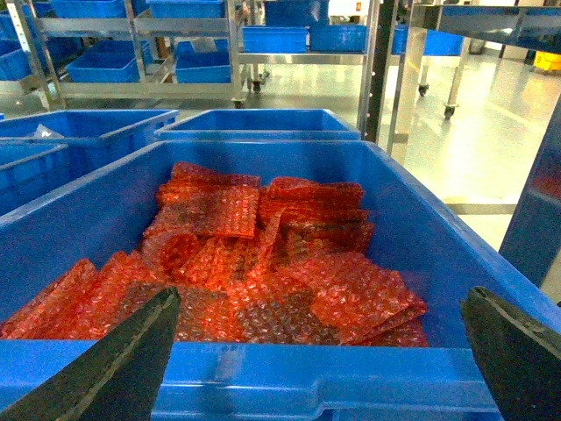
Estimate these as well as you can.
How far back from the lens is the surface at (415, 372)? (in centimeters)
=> 13.0
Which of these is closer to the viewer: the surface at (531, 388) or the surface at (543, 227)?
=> surface at (531, 388)
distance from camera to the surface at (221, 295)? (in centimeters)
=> 30.9
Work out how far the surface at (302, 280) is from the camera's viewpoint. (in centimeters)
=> 31.0
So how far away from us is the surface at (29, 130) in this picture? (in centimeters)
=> 86.4
